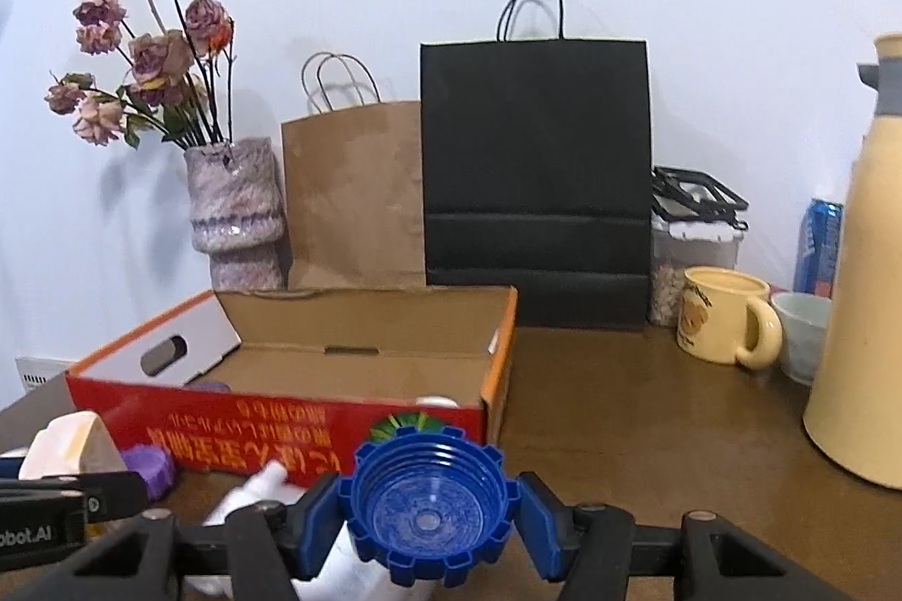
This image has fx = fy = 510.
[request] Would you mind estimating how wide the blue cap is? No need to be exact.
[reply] 46 mm
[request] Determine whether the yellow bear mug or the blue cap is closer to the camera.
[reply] The blue cap
